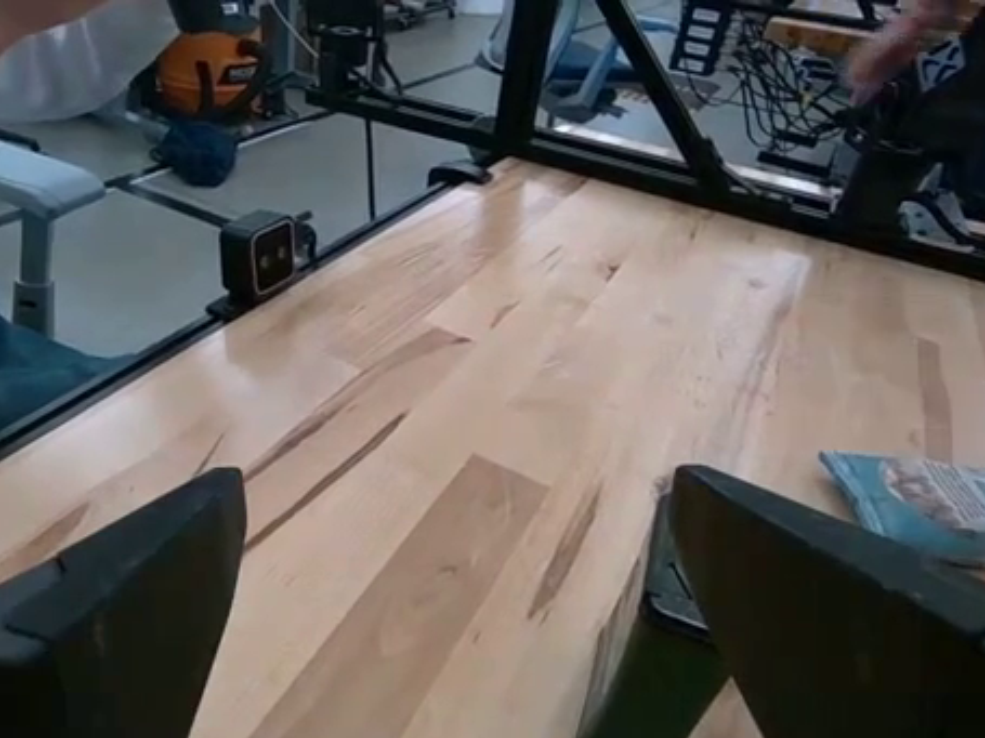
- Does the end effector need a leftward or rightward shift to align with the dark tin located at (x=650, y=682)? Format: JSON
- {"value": "right"}
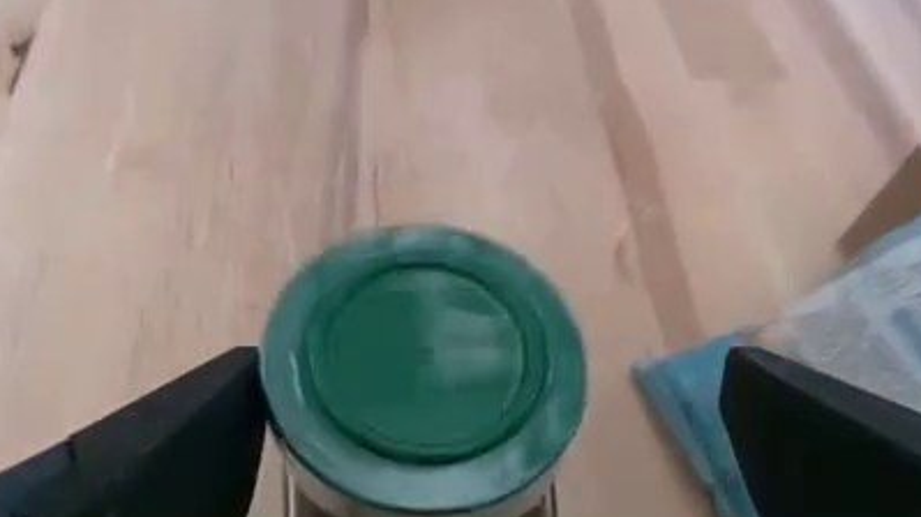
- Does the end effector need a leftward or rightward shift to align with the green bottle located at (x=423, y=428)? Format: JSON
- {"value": "left"}
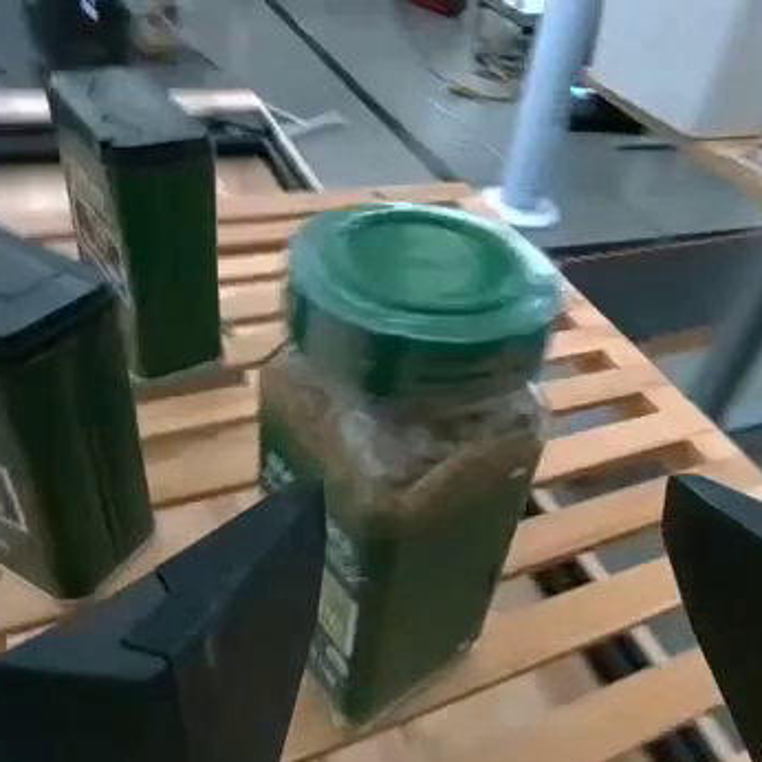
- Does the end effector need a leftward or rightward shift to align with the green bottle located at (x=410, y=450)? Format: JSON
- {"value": "left"}
